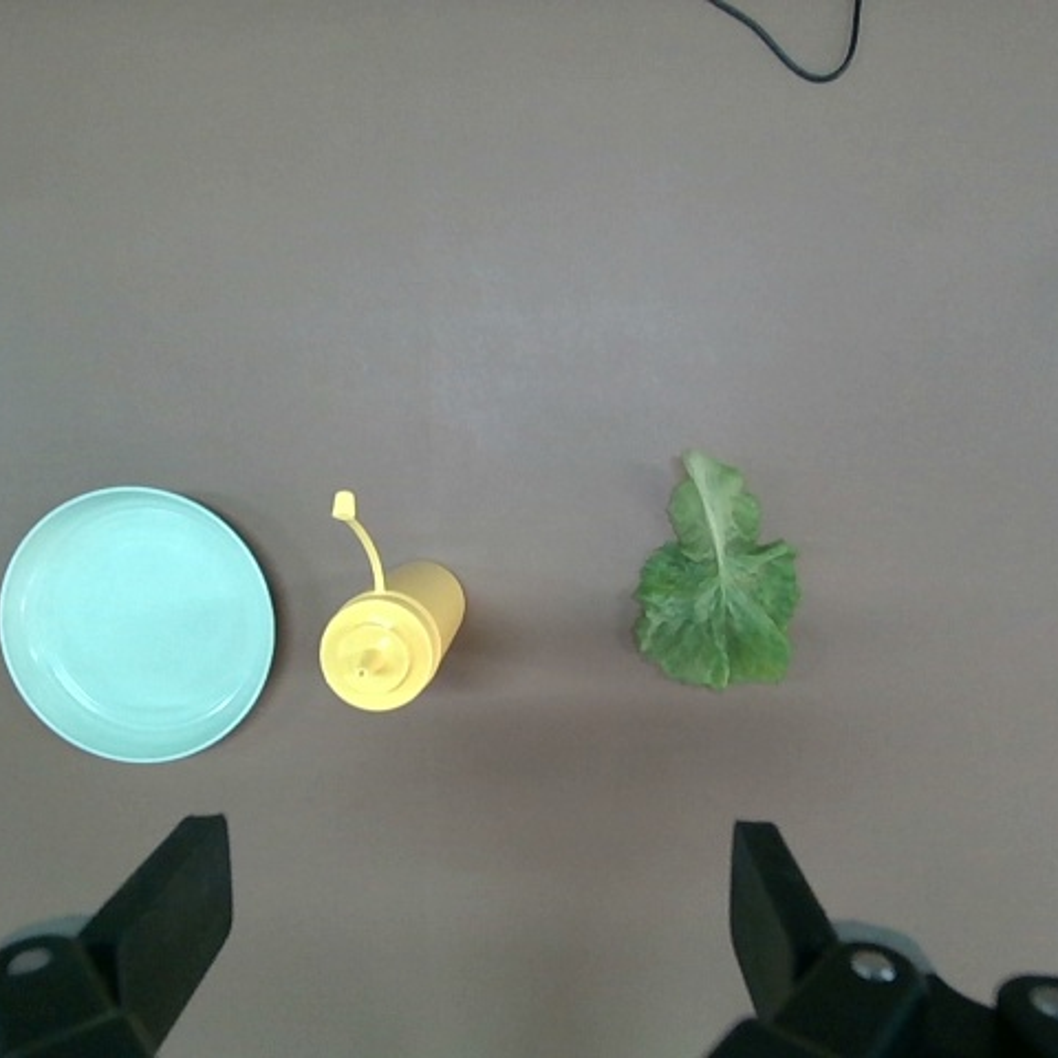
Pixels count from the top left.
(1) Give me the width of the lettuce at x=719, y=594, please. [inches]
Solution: About 4.2 in across.
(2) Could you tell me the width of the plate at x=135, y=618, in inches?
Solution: Approximately 7.8 in.
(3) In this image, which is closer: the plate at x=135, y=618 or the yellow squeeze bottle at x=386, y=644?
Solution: The yellow squeeze bottle, it seems.
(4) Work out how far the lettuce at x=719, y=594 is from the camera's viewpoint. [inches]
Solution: Somewhere near 23.6 in.
